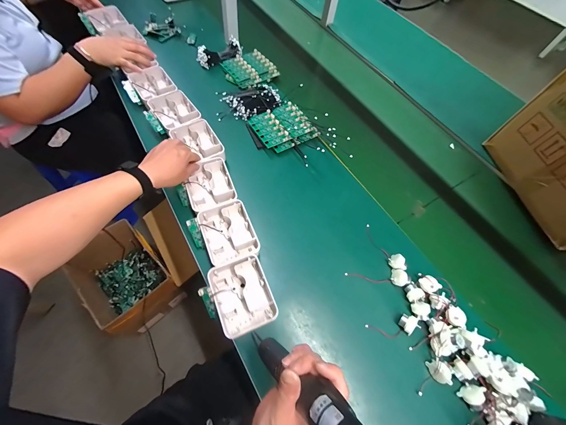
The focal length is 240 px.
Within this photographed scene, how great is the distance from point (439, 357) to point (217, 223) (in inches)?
19.23

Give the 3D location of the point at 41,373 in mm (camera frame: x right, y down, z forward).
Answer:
(-979, 649, 983)

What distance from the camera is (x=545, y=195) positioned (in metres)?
0.599

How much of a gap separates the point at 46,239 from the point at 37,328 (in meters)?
1.070

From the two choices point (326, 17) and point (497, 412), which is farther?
point (326, 17)

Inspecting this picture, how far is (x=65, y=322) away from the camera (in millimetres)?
1021

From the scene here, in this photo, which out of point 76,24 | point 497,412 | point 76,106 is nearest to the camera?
point 497,412

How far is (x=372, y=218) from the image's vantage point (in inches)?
23.35

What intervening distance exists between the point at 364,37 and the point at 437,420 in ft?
4.187

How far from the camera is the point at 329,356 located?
441 millimetres

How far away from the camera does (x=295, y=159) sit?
2.127ft

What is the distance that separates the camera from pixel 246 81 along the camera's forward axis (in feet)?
2.479

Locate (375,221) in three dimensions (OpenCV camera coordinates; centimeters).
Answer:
(22.3, 2.1, 58.8)

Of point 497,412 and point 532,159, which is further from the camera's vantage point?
point 532,159

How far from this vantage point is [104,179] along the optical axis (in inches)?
15.94

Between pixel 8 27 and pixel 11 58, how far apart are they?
4.18 inches

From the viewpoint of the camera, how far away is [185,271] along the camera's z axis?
2.991 ft

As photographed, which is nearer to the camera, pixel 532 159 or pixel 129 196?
pixel 129 196

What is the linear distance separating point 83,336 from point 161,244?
558 millimetres

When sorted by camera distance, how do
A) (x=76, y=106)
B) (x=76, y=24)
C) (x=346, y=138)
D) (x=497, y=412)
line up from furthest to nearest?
(x=76, y=24) → (x=76, y=106) → (x=346, y=138) → (x=497, y=412)

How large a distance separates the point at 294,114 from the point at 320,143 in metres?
0.116

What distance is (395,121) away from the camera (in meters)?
0.777

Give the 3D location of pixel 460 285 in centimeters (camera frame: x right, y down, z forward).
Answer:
(40.4, 16.5, 55.1)
